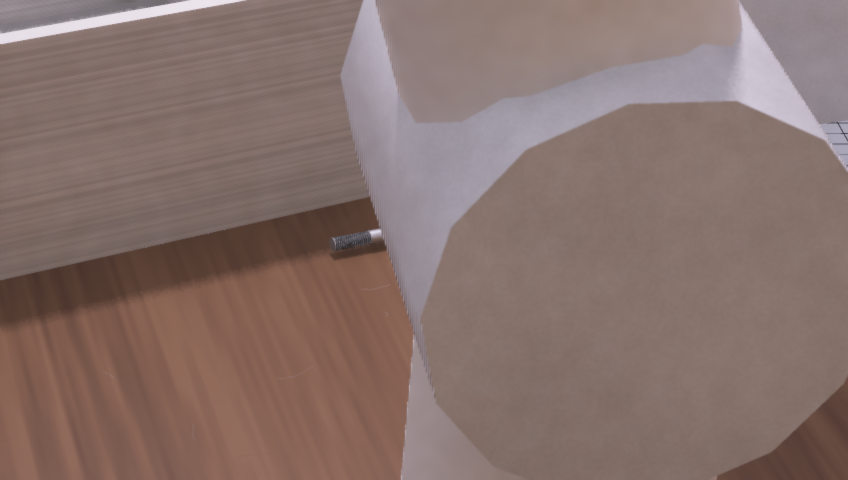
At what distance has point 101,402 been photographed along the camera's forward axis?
0.761m

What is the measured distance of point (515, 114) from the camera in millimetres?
443

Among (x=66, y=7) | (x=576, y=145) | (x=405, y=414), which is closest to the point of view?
(x=576, y=145)

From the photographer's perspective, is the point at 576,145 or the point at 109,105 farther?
the point at 109,105

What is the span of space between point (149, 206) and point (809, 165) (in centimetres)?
41.8

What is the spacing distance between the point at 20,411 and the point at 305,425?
0.086m

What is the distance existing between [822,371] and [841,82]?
48.5 cm

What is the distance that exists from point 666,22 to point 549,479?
3.55 inches

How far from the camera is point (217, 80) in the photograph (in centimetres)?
82.1

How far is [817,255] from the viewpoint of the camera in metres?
0.456

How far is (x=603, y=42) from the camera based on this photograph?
17.34 inches

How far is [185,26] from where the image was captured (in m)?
0.804

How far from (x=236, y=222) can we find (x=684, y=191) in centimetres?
42.6

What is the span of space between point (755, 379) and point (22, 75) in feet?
1.223

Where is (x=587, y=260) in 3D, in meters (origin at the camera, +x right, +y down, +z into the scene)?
(0.029, 0.004, 0.448)

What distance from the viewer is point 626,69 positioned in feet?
1.454

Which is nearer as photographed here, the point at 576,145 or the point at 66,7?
the point at 576,145

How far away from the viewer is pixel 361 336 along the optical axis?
31.63 inches

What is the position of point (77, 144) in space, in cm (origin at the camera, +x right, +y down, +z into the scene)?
(-11.1, -3.1, 80.5)

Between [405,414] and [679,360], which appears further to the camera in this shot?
[405,414]

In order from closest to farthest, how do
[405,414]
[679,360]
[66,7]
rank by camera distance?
[679,360], [405,414], [66,7]

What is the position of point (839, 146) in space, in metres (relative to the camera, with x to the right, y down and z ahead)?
(0.155, -0.035, 0.934)

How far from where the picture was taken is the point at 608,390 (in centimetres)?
46.4
